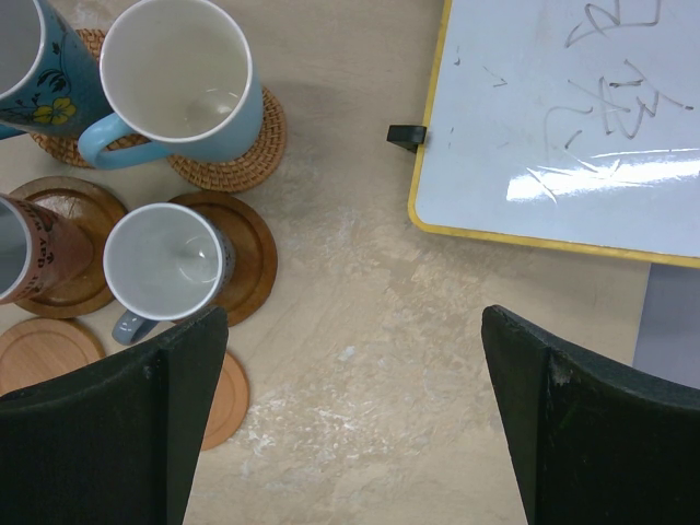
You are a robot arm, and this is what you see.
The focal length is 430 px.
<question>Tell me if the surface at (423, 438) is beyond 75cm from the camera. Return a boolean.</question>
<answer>false</answer>
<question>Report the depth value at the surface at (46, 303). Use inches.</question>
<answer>The depth is 12.9in.</answer>
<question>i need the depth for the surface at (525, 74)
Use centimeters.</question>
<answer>It's 29.8cm away.</answer>
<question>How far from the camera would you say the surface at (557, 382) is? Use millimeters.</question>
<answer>Depth: 94mm.</answer>
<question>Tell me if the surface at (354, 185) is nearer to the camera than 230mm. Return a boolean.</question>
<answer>false</answer>
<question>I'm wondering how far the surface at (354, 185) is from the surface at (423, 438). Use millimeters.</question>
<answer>Just about 219mm.</answer>
